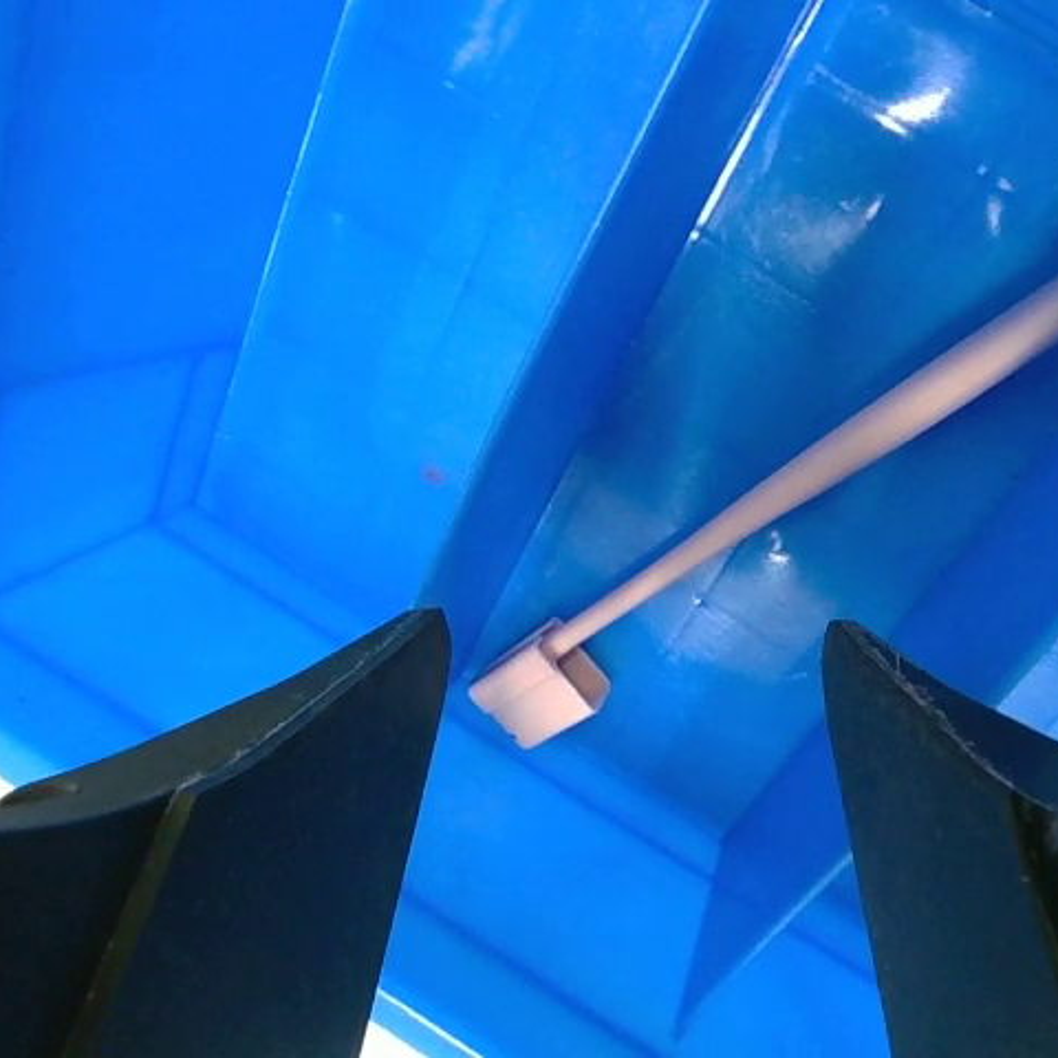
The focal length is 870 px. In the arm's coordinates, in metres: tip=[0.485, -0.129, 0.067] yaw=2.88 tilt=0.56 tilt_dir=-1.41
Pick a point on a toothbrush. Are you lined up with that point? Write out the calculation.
Toothbrush: at (887, 422)
Spot straight below the gripper: (683, 558)
Gap right in the picture ≈ 0.039 m
Gap up in the picture ≈ 0.033 m
Picture right, in the arm's axes = (cos(yaw), sin(yaw)) = (cos(2.88), sin(2.88)) = (-0.966, 0.259)
Picture up, in the arm's axes = (-sin(yaw), cos(yaw)) = (-0.259, -0.966)
Move = gap right * picture right + gap up * picture up = 0.039 * (-0.966, 0.259) + 0.033 * (-0.259, -0.966) = (-0.046, -0.022) m
Target = tip + move = (0.485, -0.129) + (-0.046, -0.022) = (0.439, -0.151) m
Length of the move = sqrt((-0.046)^2 + (-0.022)^2) = 0.051 m
Lined up (within 0.02 m)? 0.051 >= 0.02, so no
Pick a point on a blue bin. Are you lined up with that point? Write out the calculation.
Blue bin: at (250, 331)
Spot straight below the gripper: (683, 558)
Gap right in the picture ≈ -0.105 m
Gap up in the picture ≈ 0.042 m
Picture right, in the arm's axes = (cos(yaw), sin(yaw)) = (cos(2.88), sin(2.88)) = (-0.966, 0.259)
Picture up, in the arm's axes = (-sin(yaw), cos(yaw)) = (-0.259, -0.966)
Move = gap right * picture right + gap up * picture up = -0.105 * (-0.966, 0.259) + 0.042 * (-0.259, -0.966) = (0.091, -0.068) m
Target = tip + move = (0.485, -0.129) + (0.091, -0.068) = (0.576, -0.197) m
Length of the move = sqrt(0.091^2 + (-0.068)^2) = 0.114 m
Lined up (within 0.02 m)? 0.114 >= 0.02, so no
